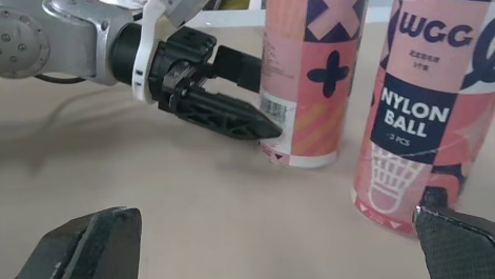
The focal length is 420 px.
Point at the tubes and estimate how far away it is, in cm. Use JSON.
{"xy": [315, 54], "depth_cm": 26.1}
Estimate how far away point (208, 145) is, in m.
0.32
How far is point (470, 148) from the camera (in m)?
0.22
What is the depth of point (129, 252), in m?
0.09
